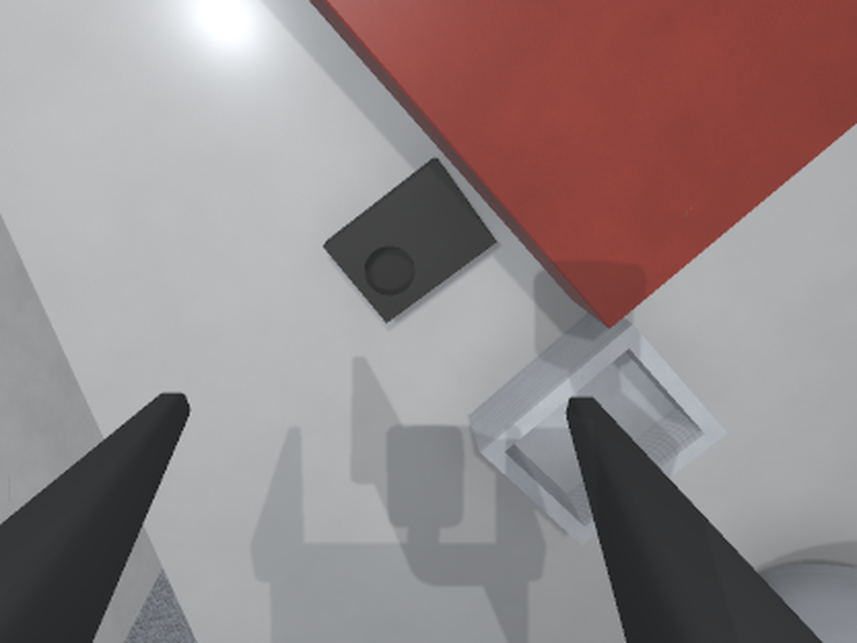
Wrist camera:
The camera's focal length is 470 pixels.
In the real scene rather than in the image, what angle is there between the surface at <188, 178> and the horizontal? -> 0°
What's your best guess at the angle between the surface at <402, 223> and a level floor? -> 0°
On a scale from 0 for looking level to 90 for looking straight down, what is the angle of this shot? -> 69°
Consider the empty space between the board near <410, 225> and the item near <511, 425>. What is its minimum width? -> 2.6 inches
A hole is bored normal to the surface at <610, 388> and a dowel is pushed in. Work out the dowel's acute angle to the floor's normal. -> 0°
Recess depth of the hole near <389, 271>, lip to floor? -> 0.4 inches
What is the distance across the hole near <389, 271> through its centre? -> 0.9 inches
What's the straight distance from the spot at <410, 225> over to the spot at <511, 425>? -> 4.1 inches
